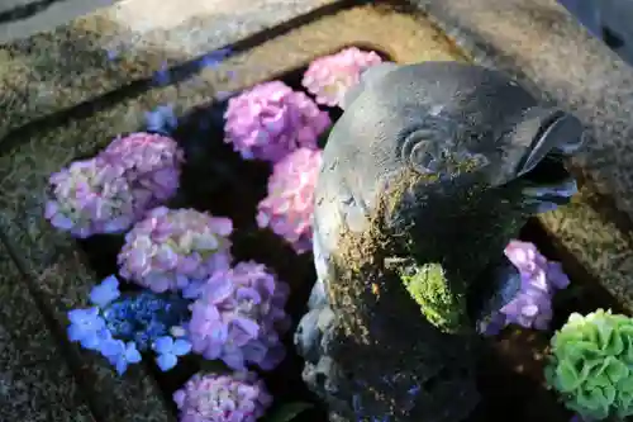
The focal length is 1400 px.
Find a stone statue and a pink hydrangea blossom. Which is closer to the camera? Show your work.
Stone statue: at (422, 235), depth: about 139.7 cm
Pink hydrangea blossom: at (175, 249), depth: about 179.2 cm
Comparison: 139.7 < 179.2
Answer: stone statue
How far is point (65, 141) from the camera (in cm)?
192.0
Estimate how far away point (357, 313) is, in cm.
153.0
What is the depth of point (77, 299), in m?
1.75
